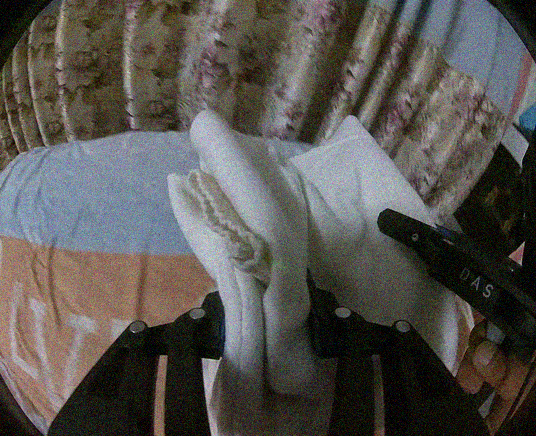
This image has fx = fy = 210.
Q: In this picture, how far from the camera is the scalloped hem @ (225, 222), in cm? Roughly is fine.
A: Roughly 8 centimeters
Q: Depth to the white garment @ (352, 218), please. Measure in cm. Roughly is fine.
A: Roughly 13 centimeters
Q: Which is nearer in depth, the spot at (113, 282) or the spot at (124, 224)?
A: The spot at (113, 282)
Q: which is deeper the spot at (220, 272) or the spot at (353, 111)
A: The spot at (353, 111)
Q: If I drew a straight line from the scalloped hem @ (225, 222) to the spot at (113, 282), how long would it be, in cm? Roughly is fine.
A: Roughly 17 centimeters
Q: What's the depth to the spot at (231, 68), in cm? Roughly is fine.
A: Roughly 37 centimeters
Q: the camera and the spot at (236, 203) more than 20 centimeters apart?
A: No
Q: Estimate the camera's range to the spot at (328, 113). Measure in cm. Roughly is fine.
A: Roughly 51 centimeters
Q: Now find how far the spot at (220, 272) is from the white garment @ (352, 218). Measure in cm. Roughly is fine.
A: Roughly 10 centimeters
